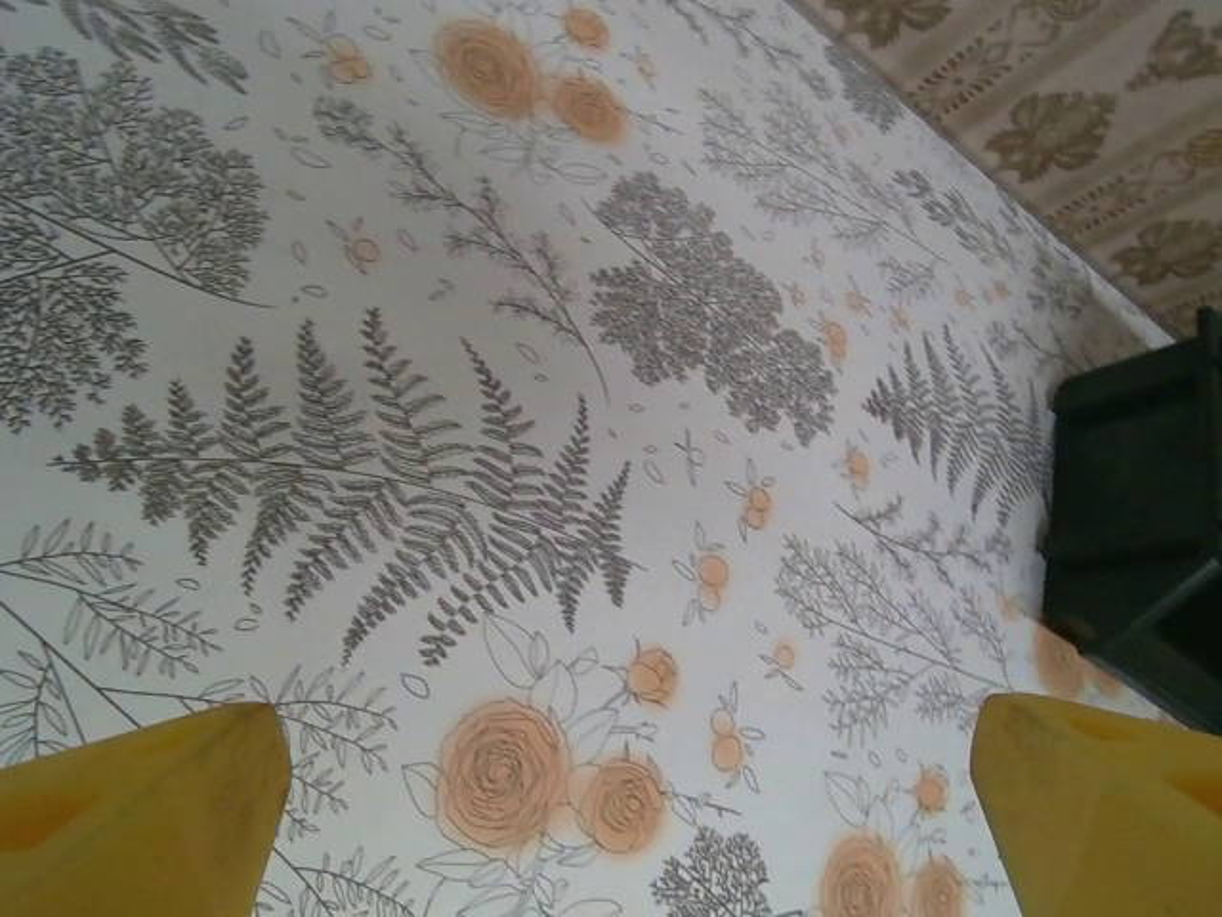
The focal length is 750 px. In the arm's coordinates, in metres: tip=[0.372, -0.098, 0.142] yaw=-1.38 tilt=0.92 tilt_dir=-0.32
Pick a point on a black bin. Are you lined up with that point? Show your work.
Black bin: pixel (1135, 533)
Where the gripper would land if lowered straight down: (373, 721)
Offset right in the image ~ 0.318 m
Offset up in the image ~ 0.072 m
Image right, in the arm's axes = (cos(yaw), sin(yaw)) = (cos(-1.38), sin(-1.38)) = (0.190, -0.982)
Image up, in the arm's axes = (-sin(yaw), cos(yaw)) = (0.982, 0.190)
Move = offset right * image right + offset up * image up = 0.318 * (0.190, -0.982) + 0.072 * (0.982, 0.190) = (0.131, -0.299) m
New position = tip + move = (0.372, -0.098) + (0.131, -0.299) = (0.503, -0.397) m
Length of the move = sqrt(0.131**2 + (-0.299)**2) = 0.326 m
Lined up (within 0.02 m)? 0.326 >= 0.02, so no
